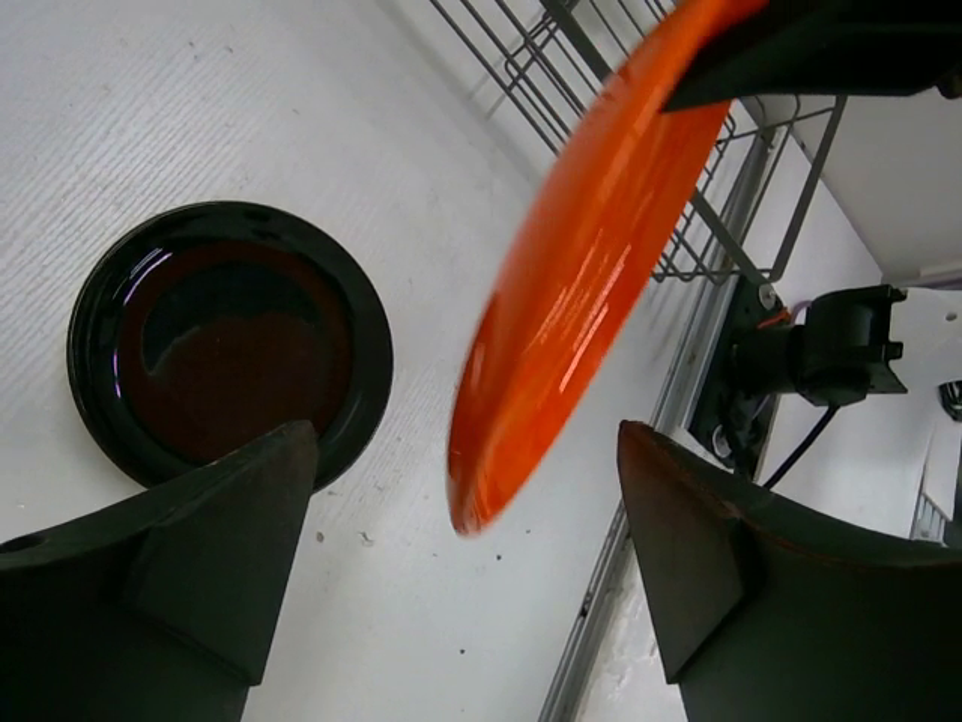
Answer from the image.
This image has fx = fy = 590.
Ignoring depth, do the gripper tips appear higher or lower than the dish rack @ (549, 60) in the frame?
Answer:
lower
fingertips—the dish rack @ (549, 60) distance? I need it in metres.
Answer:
0.371
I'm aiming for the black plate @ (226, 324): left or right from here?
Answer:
left
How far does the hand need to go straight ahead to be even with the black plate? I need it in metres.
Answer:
0.118
